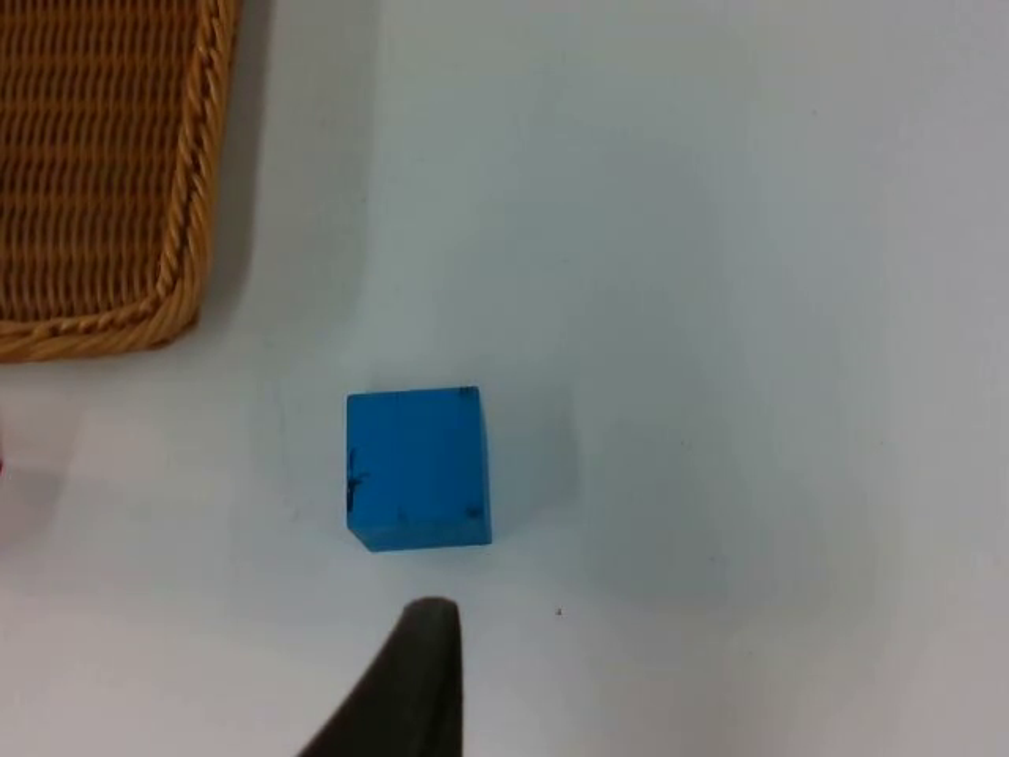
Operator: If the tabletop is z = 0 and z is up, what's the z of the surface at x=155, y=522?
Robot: 0 mm
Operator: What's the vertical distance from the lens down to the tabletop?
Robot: 377 mm
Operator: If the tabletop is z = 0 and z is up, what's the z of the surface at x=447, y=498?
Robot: 49 mm
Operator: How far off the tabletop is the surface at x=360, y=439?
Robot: 48 mm
